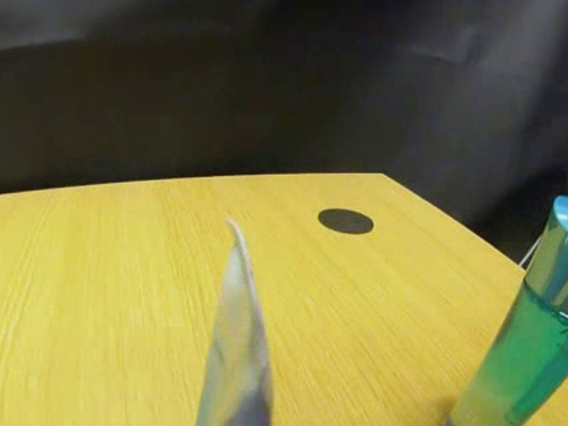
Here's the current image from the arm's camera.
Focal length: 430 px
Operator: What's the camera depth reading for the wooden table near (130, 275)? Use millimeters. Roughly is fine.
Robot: about 277 millimeters
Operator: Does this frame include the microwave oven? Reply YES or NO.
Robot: NO
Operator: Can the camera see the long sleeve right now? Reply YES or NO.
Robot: NO
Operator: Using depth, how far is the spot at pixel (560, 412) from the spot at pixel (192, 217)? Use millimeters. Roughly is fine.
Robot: about 340 millimeters
